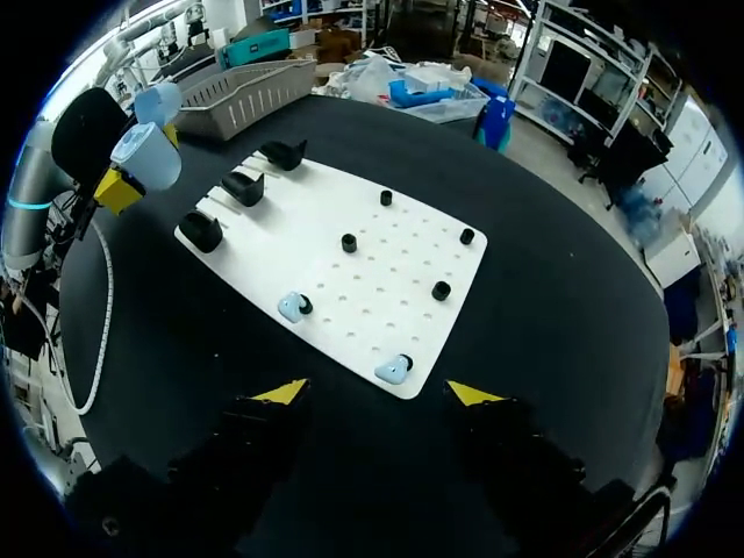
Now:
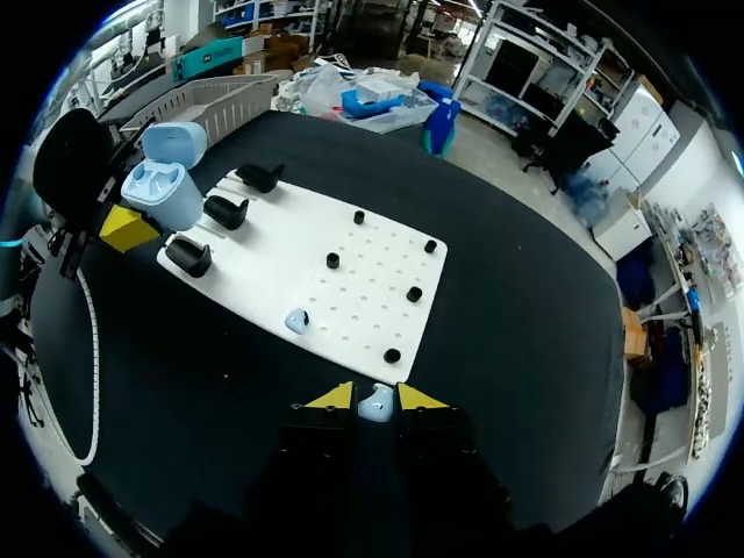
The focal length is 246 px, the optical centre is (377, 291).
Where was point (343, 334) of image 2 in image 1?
[349, 329]
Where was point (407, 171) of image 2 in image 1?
[450, 156]
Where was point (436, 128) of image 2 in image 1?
[491, 127]
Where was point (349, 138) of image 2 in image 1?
[389, 121]
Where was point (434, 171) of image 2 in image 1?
[477, 157]
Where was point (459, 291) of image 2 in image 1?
[498, 294]
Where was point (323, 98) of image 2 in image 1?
[372, 88]
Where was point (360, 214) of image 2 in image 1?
[388, 194]
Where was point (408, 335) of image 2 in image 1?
[428, 340]
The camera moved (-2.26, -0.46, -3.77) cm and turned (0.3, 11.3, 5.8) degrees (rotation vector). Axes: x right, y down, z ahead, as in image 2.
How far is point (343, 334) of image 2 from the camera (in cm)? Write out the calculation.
In image 1: (349, 329)
Lens distortion: small
Corrected for the turn = (349, 329) rotated by (-0.3, -11.3, -5.8) degrees = (302, 337)
Disparity in x = 302 − 343 = -41 px
Pixels from centre = 302 − 377 = -75 px
Depth = (focal length × move right − pixels from centre × move ahead) / disparity = (246 × (-2.26) − (-75) × (-3.77)) / (-41) = (-555.96 − 282.75) / (-41) = -838.71 / (-41) = 20.5 cm
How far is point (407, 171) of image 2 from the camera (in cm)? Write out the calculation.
In image 1: (450, 156)
Lens distortion: too large to triangulate
Estimated depth ≈ 32.2 cm
